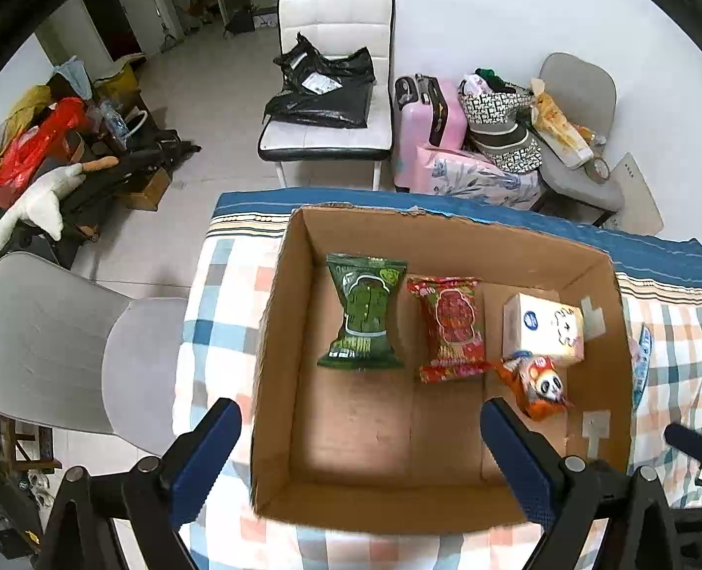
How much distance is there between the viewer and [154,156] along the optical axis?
1251 millimetres

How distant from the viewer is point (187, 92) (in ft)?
6.292

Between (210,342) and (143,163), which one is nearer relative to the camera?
(210,342)

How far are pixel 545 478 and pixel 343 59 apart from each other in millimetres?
1214

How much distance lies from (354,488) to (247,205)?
0.383 metres

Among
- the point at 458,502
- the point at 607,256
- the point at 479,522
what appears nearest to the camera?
the point at 479,522

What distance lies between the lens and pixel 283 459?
243 millimetres

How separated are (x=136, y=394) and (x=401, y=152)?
1.140 metres

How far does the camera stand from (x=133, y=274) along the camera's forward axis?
1230 millimetres

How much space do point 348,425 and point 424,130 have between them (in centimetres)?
96.2

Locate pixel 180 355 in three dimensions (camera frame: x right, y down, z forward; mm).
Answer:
(-222, 86, 338)

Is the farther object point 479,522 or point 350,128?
point 350,128

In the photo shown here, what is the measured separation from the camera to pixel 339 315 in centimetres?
33.3

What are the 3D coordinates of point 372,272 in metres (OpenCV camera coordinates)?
(0.022, -0.012, 0.303)

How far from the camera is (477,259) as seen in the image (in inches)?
12.00

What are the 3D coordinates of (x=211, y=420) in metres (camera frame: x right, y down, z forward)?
(-0.047, 0.044, 0.086)

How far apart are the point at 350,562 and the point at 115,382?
759mm

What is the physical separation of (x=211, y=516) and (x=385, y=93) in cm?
127.0

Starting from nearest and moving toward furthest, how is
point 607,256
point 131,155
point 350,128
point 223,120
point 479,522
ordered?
1. point 479,522
2. point 607,256
3. point 350,128
4. point 131,155
5. point 223,120

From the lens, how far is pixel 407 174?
1068 mm

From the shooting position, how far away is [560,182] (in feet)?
2.716

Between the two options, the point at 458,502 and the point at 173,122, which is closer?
the point at 458,502

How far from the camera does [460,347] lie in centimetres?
29.0
